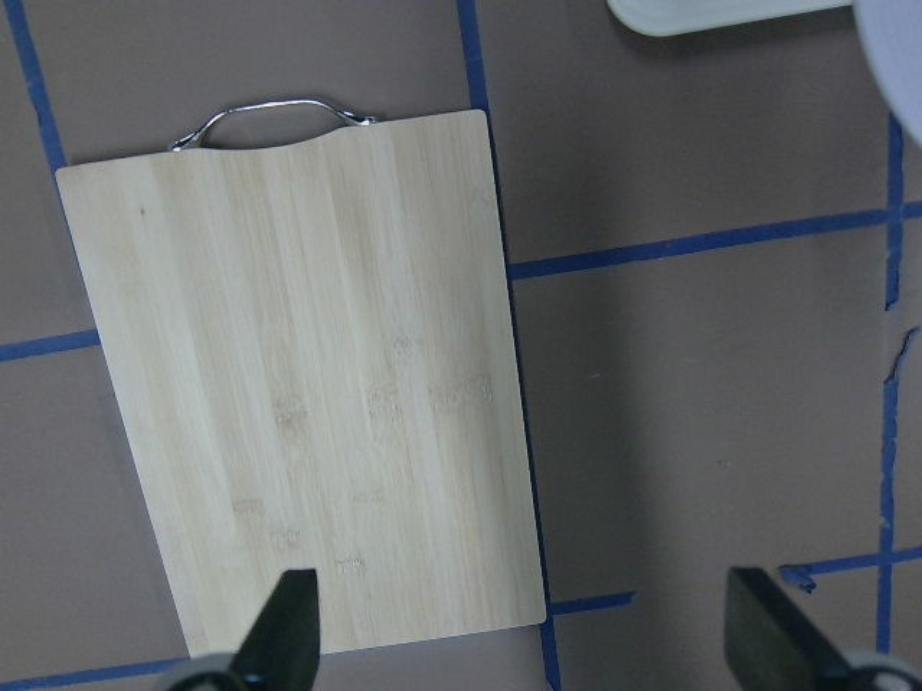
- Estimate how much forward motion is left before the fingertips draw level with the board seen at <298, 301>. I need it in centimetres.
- For the fingertips to be even with the board seen at <298, 301>, the arm must advance 23.7 centimetres.
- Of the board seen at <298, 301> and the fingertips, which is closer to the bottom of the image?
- The fingertips are nearer the bottom of the image than the board seen at <298, 301>.
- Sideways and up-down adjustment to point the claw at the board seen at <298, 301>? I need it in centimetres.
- For the TCP to aim directly at the board seen at <298, 301>, the required in-plane correction is 11.0 centimetres to the left and 6.0 centimetres up.
